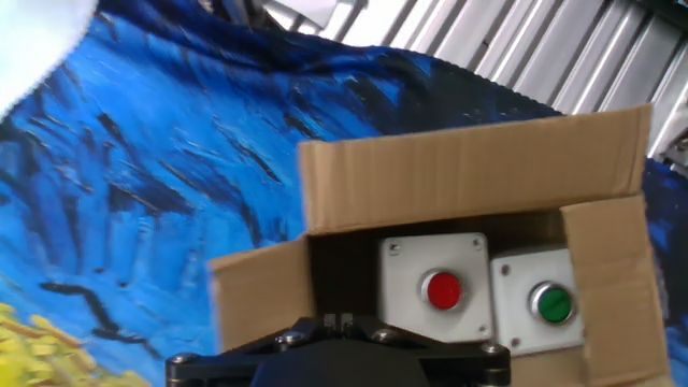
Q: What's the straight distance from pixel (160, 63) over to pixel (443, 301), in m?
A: 0.312 m
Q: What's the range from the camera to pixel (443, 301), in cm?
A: 32.5 cm
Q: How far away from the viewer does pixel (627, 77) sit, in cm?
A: 45.7 cm
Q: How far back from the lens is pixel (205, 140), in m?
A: 0.434 m
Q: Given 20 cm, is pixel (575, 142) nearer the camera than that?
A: no
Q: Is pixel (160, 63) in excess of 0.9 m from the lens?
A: no
